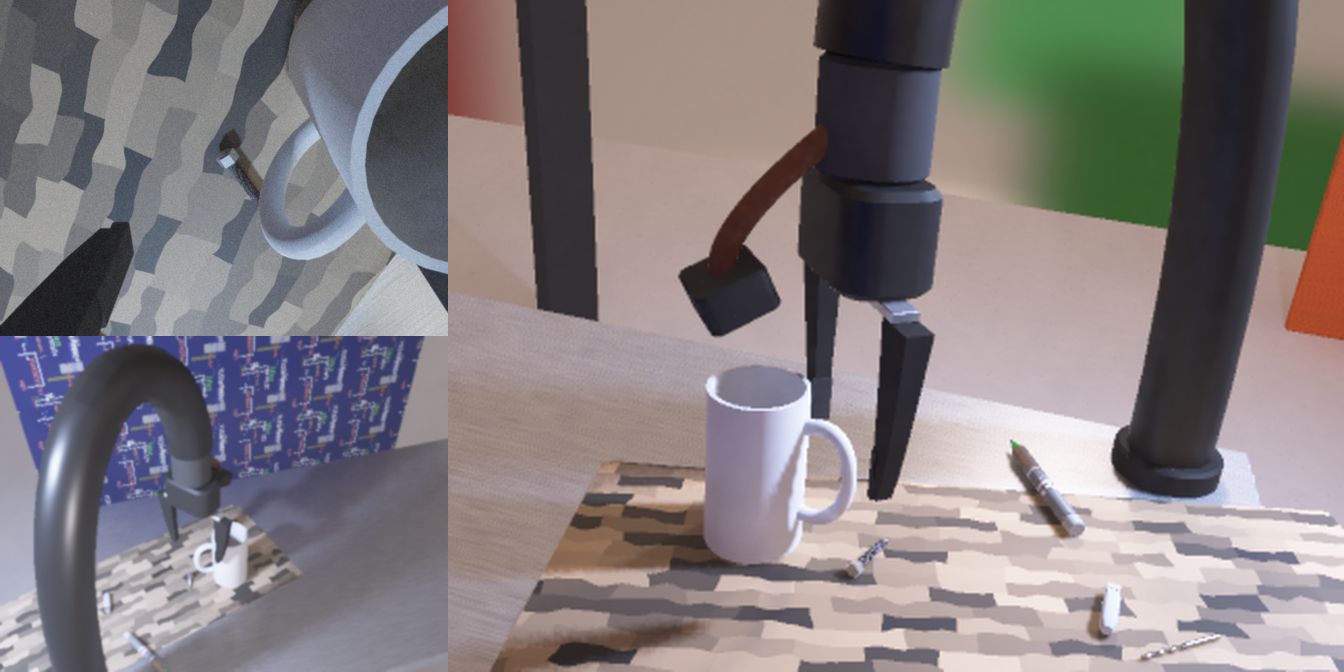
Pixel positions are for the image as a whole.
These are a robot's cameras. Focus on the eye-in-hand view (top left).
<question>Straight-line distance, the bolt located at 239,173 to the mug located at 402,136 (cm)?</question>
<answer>7.8 cm</answer>
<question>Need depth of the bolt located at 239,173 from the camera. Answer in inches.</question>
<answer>8.0 in</answer>
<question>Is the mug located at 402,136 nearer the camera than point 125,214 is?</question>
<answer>yes</answer>
